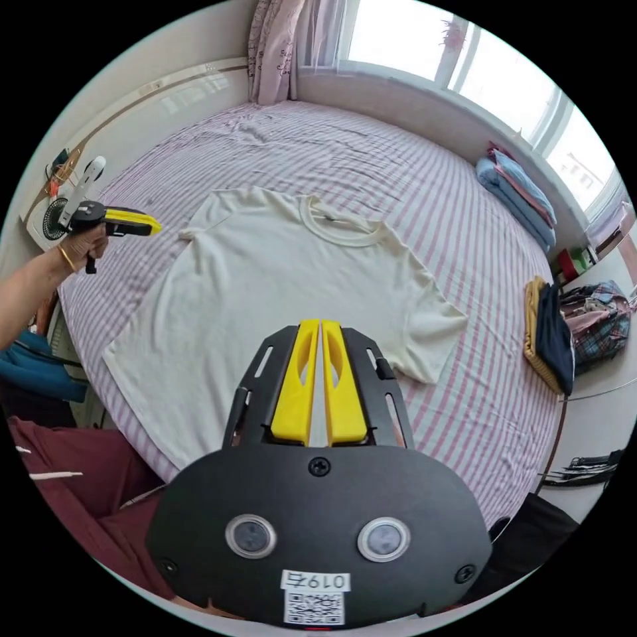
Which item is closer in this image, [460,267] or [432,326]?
[432,326]

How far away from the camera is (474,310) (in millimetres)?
354

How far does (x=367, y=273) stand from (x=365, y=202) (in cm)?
24.3

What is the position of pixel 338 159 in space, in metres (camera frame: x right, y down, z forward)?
(0.065, -0.577, 0.507)

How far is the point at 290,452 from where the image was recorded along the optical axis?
1.85 inches

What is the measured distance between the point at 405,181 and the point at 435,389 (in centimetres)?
64.3

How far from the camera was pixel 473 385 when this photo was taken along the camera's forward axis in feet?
0.968

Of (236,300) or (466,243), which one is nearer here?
(236,300)

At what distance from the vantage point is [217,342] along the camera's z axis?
11.64 inches

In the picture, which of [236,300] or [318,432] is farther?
[236,300]

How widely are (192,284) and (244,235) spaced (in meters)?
0.157

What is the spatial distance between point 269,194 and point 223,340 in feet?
1.282

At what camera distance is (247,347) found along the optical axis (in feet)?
0.967

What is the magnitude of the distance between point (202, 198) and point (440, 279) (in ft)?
2.294

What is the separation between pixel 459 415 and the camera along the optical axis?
0.276 metres

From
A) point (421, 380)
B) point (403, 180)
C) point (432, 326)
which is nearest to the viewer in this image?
point (421, 380)

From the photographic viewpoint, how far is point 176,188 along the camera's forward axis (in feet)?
1.413

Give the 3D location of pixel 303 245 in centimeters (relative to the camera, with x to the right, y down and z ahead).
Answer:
(-3.5, -16.0, 36.7)

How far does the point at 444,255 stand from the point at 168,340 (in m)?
0.657

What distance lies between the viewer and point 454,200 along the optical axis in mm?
493

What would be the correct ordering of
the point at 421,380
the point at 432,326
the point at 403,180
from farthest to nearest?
1. the point at 403,180
2. the point at 432,326
3. the point at 421,380

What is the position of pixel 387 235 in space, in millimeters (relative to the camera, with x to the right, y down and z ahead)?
(147, -190, 365)

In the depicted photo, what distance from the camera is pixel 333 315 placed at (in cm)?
32.2
